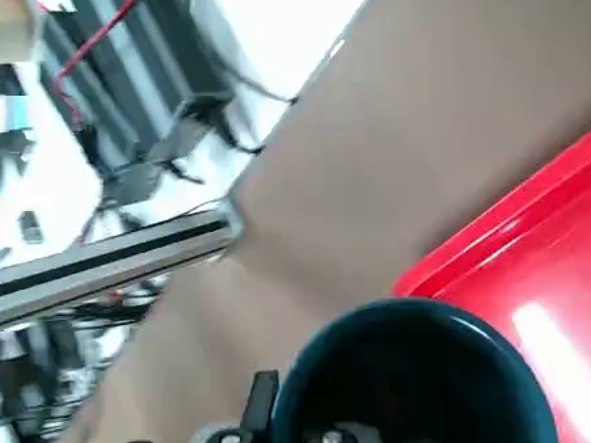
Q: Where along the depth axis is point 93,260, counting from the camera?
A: 46.3 cm
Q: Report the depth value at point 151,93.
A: 52.9 cm
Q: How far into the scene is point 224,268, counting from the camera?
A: 59.6 cm
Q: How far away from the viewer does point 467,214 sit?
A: 35.8 cm
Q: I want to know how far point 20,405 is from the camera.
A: 123.7 cm
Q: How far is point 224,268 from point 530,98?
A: 39.0 cm
